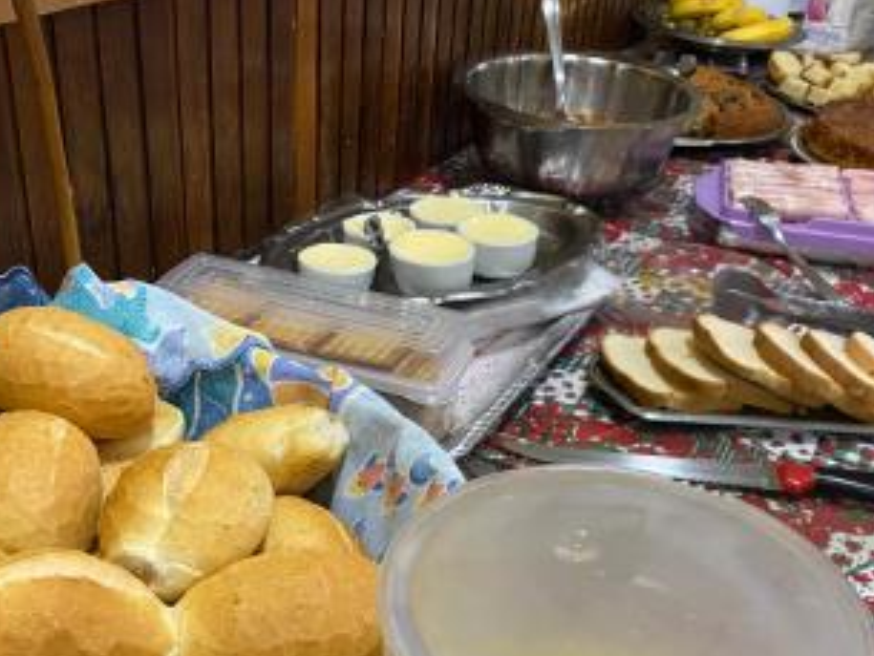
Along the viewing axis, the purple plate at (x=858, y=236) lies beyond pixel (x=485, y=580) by 675 millimetres.
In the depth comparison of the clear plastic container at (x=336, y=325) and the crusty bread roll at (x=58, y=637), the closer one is the crusty bread roll.
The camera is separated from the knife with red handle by 977 millimetres.
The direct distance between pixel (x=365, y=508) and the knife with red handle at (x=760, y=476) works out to 294 millimetres.
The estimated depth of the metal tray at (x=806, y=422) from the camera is 1050 millimetres.
